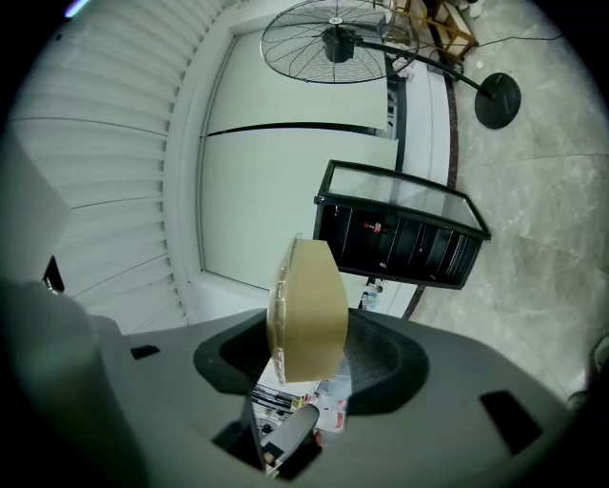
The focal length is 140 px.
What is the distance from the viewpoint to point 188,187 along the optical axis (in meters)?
1.437

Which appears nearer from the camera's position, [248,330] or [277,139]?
[248,330]

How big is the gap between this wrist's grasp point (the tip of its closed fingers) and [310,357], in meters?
0.037

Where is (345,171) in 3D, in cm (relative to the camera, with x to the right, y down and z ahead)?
(24.4, -44.4, 83.6)

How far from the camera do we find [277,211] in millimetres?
1366

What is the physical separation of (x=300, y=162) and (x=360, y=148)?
0.539 metres

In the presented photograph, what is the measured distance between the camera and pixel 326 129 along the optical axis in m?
1.075

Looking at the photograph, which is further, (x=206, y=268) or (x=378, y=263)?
(x=206, y=268)

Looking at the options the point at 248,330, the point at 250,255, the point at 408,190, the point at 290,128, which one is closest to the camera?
the point at 248,330

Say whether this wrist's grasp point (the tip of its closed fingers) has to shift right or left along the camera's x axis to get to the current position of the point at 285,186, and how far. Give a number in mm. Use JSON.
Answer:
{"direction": "left", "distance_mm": 191}

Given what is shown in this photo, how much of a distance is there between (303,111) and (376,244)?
4.347 ft

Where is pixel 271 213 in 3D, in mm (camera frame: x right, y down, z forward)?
(-352, -283, 1387)

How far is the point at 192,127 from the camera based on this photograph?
1.185 metres

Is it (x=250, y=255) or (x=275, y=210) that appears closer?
(x=275, y=210)

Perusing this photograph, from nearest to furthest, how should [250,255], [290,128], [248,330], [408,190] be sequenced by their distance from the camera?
1. [248,330]
2. [408,190]
3. [290,128]
4. [250,255]

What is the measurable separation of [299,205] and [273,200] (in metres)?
0.263

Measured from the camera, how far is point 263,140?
1.209 metres

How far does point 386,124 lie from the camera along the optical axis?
0.928 m

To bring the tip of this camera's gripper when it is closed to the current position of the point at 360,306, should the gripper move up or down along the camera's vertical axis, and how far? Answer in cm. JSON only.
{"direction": "down", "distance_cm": 68.4}

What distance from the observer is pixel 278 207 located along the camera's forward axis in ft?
4.446

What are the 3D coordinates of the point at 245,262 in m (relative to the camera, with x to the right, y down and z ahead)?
(-0.731, 0.251, 1.633)

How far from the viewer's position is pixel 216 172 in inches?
55.61

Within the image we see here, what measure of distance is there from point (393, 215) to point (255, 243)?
1345 mm

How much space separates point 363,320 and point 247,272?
1.795 metres

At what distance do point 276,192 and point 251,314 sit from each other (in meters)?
1.367

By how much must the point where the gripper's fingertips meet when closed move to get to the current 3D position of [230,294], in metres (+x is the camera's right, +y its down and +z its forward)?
(-0.924, 0.598, 1.468)

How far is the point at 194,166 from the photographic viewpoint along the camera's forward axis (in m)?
1.411
